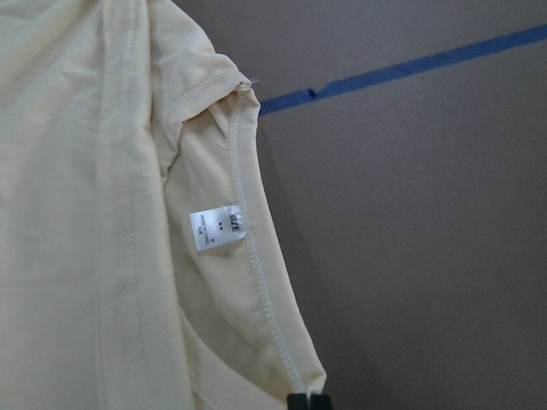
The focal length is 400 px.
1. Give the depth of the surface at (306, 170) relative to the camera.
I'd say 222 millimetres.
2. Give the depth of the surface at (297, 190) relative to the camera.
I'd say 218 millimetres.
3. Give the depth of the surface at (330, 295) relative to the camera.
I'd say 195 millimetres.
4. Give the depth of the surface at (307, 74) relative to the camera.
I'd say 246 millimetres.
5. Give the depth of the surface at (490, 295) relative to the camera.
I'd say 183 millimetres.
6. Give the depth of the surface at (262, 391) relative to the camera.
I'd say 176 millimetres.
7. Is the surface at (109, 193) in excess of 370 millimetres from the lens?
no
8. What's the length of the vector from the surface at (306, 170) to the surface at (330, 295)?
Just about 70 millimetres.
